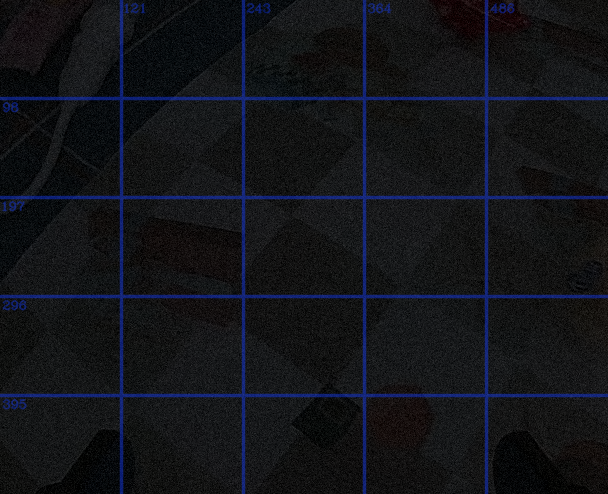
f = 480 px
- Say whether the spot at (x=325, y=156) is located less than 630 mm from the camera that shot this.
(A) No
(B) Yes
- (B)
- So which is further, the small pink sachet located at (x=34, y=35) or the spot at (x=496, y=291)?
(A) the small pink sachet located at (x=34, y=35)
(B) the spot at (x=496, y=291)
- (A)
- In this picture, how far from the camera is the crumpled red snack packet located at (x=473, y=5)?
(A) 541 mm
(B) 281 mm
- (B)
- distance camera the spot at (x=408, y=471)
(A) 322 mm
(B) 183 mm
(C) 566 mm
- (B)
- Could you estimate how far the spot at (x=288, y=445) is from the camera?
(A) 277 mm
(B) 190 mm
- (B)
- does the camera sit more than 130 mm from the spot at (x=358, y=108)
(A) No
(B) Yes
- (B)
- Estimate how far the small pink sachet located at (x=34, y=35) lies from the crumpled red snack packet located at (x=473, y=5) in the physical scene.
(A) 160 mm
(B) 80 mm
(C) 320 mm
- (C)
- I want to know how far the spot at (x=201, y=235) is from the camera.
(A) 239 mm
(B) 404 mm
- (A)
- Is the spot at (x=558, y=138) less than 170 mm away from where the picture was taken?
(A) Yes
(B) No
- (B)
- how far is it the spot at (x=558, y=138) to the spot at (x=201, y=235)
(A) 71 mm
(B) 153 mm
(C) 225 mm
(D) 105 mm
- (C)
